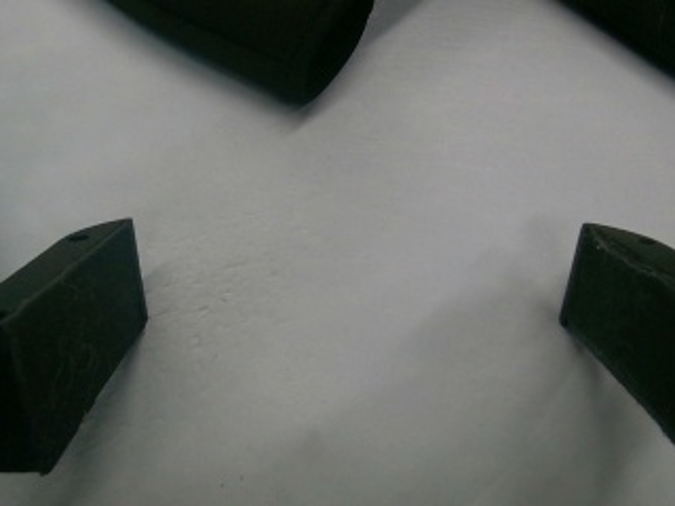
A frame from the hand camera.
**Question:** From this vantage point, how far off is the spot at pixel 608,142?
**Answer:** about 4.9 inches

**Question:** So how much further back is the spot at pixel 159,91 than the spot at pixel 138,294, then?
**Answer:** about 1.4 inches

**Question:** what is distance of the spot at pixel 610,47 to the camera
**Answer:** about 5.4 inches

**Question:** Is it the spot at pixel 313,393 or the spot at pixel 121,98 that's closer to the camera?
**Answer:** the spot at pixel 313,393

